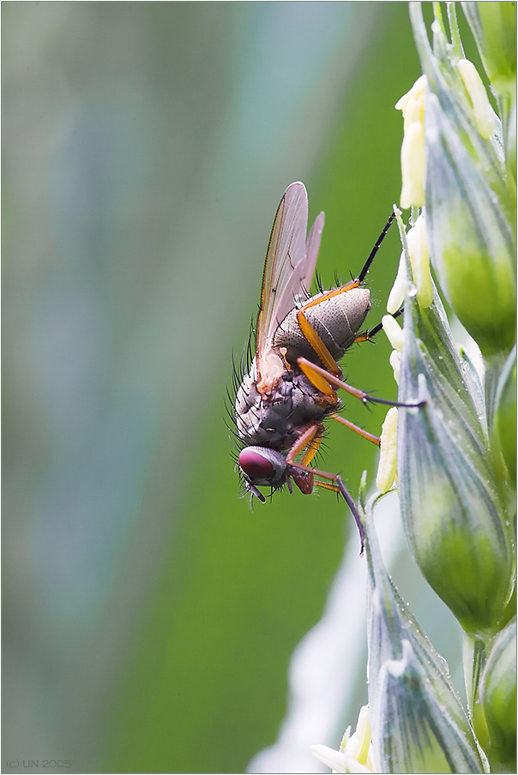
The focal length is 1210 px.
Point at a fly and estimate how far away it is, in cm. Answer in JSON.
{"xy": [298, 360], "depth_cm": 4.5}
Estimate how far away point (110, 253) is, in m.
0.060
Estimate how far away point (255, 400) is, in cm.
4.7
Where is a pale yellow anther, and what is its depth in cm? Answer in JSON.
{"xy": [412, 144], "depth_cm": 3.2}
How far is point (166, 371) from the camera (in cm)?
5.6
